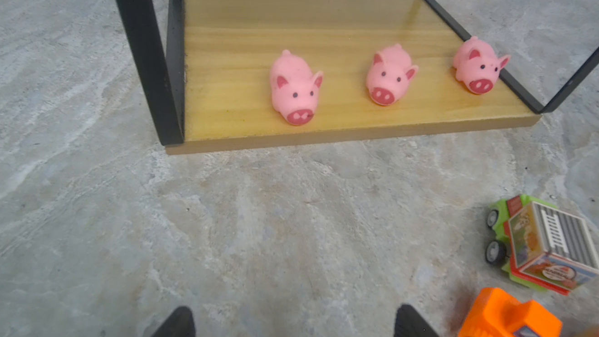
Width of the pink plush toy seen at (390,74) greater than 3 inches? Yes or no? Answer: no
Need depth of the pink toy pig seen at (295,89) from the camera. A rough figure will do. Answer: about 7 inches
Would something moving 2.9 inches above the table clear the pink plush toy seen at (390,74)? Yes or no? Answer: yes
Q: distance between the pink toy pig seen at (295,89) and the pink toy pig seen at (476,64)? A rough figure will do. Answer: about 6 inches
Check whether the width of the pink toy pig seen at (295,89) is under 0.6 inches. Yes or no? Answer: no
